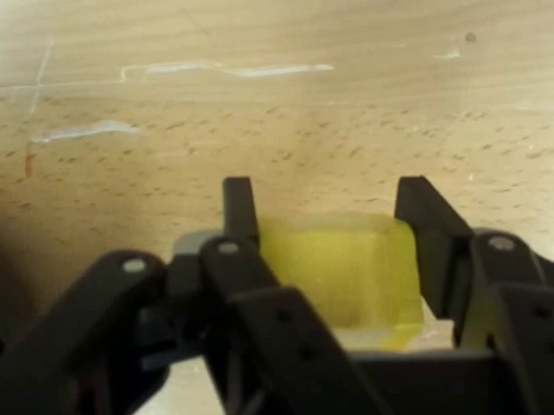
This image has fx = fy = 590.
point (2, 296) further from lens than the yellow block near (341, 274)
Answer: yes
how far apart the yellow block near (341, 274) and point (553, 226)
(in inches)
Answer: 4.4 inches
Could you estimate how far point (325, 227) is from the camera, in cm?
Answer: 15.5 centimeters
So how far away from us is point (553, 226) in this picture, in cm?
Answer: 22.2 centimeters
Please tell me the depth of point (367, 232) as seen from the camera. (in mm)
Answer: 155 millimeters
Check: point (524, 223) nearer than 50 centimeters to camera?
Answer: yes
